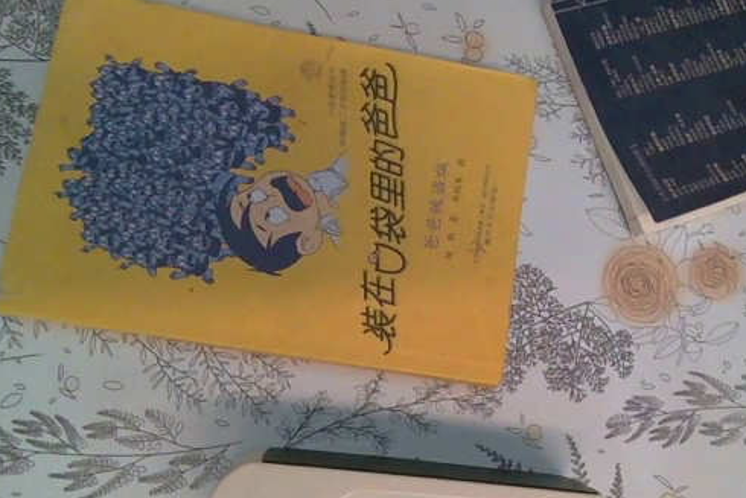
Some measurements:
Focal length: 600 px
[request] If paint floods the photo upward from the bottom, does the yellow book @ (242, 186) stay clear of it longer than the dark book @ (726, 73)?
[reply] No
[request] If I tell someone standing where the camera is to look left of the dark book @ (726, 73) to find the yellow book @ (242, 186), is that correct advice?
[reply] Yes
[request] Once the picture is rotated 180 degrees, which would have the smaller top-origin y pixel value, the dark book @ (726, 73) or the yellow book @ (242, 186)?
[reply] The yellow book
[request] If this photo were cut into a left photo and a right photo, which one, left or right, would the yellow book @ (242, 186) mostly fit into?
[reply] Left
